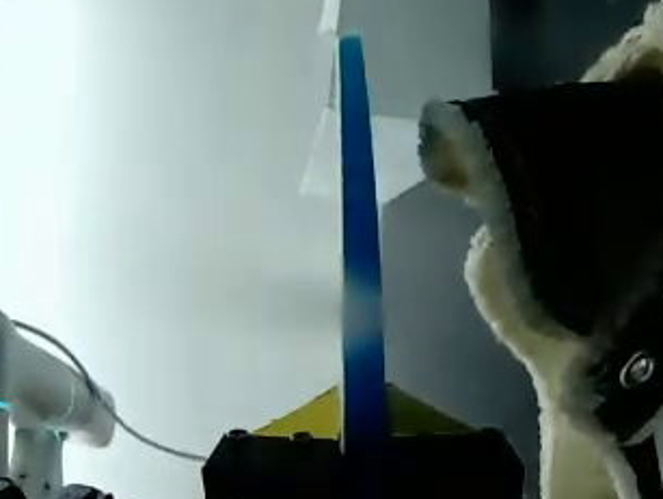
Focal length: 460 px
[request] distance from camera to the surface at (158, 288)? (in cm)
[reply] 160.6 centimetres
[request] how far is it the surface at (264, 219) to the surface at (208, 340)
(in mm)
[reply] 494 millimetres
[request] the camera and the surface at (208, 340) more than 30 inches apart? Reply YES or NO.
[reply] YES
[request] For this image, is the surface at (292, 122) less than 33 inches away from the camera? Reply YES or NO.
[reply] NO
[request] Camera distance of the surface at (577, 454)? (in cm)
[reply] 10.2 centimetres
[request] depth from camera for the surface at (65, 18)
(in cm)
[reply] 152.0 centimetres
